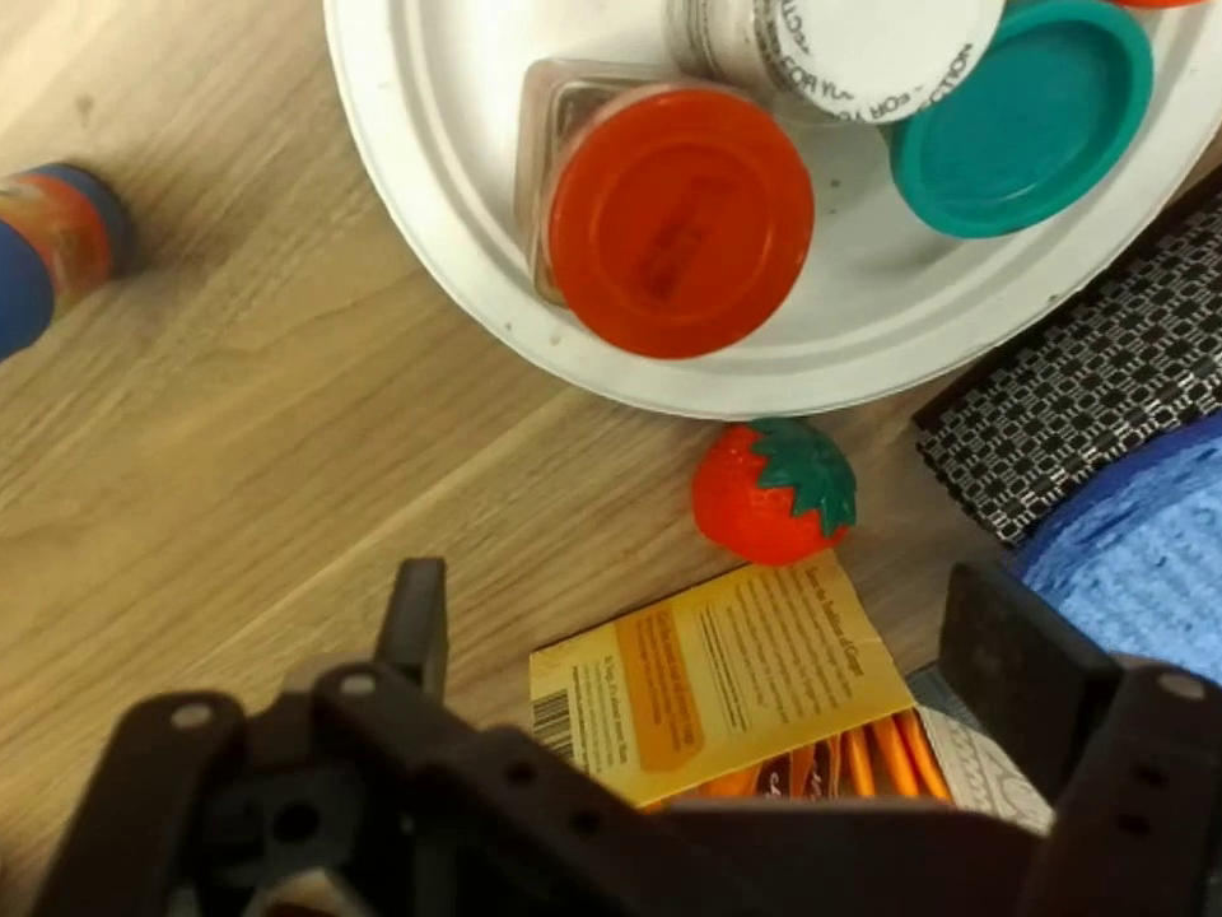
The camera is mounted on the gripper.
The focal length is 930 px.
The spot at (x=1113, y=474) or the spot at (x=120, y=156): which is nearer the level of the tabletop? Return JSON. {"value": "spot at (x=120, y=156)"}
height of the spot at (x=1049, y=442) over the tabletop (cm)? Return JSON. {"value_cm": 5.1}
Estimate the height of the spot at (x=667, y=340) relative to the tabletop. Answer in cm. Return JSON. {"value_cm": 11.0}
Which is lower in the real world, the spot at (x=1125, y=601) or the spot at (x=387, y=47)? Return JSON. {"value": "spot at (x=387, y=47)"}
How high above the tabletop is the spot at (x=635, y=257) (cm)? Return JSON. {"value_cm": 11.0}
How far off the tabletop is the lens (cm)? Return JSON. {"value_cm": 25.9}
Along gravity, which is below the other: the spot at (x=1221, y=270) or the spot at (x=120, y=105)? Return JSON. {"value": "spot at (x=120, y=105)"}
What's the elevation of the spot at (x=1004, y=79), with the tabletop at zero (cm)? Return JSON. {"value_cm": 5.5}
